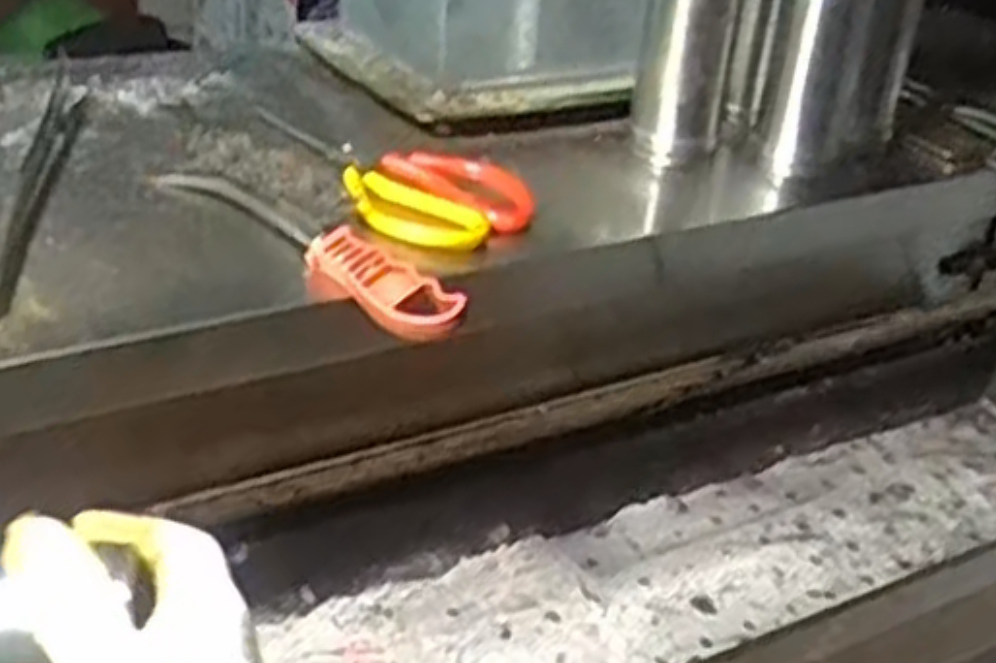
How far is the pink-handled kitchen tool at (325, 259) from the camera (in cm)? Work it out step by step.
Edge pixels: (174, 172), (448, 331)
Physical size across the view ≈ 17.2 cm
Size in the image = √((448 - 174)² + (331 - 172)²) = 317 px
Focal length ≈ 1270 px
Depth = focal length · physical size / size in the image = 1270 · 17.2 / 317 = 68.9 cm
